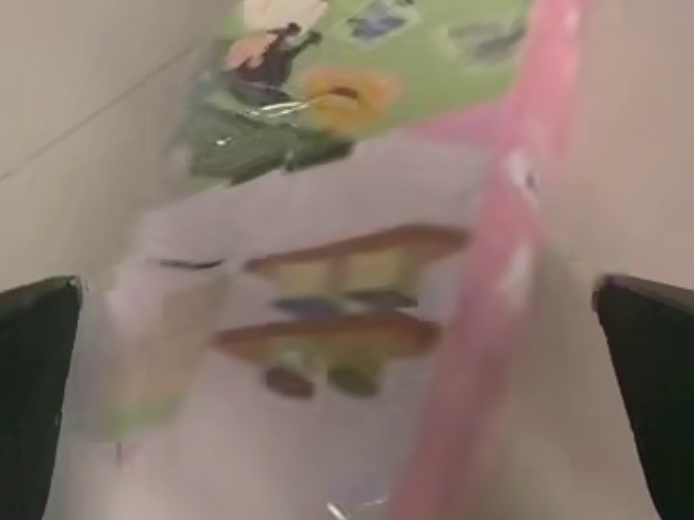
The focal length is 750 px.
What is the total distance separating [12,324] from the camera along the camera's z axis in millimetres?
76

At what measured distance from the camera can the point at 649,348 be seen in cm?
9.3

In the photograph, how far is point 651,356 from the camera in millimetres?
93

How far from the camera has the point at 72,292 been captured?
9.8cm

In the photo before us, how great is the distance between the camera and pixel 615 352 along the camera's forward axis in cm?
10.2

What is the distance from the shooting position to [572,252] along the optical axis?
0.425 ft

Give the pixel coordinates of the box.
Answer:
[420,184]

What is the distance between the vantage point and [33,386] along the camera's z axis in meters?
0.080

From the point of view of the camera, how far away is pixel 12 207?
0.203 metres
